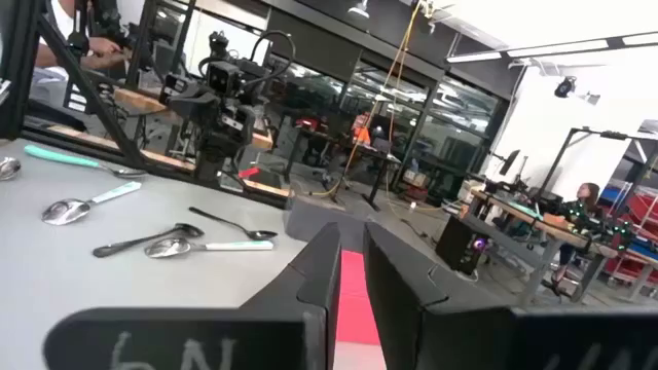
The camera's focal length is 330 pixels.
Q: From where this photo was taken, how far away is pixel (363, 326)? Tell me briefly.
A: Around 40 centimetres.
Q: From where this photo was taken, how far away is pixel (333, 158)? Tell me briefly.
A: Around 483 centimetres.
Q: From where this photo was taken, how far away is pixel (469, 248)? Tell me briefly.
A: Around 337 centimetres.
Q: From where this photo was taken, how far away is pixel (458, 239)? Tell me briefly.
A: Around 351 centimetres.
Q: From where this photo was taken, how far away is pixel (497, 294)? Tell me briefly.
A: Around 314 centimetres.
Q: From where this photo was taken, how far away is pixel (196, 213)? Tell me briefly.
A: Around 60 centimetres.
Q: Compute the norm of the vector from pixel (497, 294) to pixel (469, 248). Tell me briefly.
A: My estimate is 49 centimetres.
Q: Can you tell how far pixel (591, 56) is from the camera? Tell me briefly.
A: Pixel (591, 56) sits about 394 centimetres away.
